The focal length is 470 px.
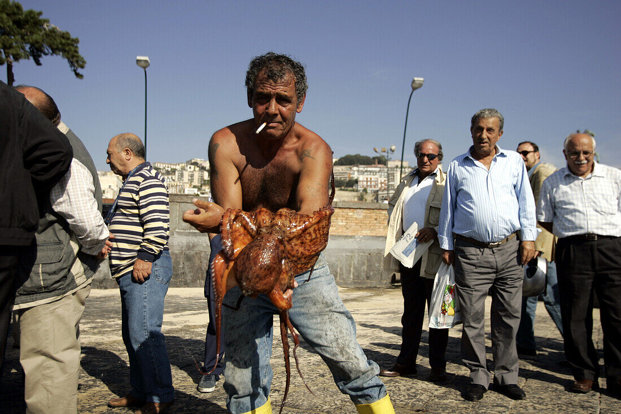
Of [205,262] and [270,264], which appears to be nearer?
[270,264]

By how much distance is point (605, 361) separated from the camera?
4070 millimetres

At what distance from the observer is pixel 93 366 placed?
4.39 metres

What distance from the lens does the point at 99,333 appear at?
5754 mm

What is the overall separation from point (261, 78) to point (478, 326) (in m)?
2.95

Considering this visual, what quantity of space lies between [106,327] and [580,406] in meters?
5.33

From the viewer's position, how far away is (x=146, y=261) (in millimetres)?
3373

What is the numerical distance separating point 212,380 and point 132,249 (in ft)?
4.22

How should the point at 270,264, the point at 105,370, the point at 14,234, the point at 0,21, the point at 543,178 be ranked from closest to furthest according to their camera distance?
1. the point at 270,264
2. the point at 14,234
3. the point at 105,370
4. the point at 543,178
5. the point at 0,21

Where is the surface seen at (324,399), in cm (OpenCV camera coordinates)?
(11, 148, 365)

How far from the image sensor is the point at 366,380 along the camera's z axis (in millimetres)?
2352

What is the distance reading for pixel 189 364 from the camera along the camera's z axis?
15.0ft

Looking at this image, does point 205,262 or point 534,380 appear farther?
point 205,262

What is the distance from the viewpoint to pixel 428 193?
4.71 metres

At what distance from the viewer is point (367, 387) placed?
7.76 ft

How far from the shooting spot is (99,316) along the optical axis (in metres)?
6.91

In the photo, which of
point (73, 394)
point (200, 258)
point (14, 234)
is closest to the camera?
point (14, 234)

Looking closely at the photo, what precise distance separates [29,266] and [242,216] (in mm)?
1365

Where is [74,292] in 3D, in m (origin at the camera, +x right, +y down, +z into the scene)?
(-1.38, 0.50, 2.76)

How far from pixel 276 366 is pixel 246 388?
2168 mm

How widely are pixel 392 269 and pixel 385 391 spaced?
2.37m

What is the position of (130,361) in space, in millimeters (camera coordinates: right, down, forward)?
(-1345, 1149, 3521)

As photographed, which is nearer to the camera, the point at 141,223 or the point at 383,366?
the point at 141,223
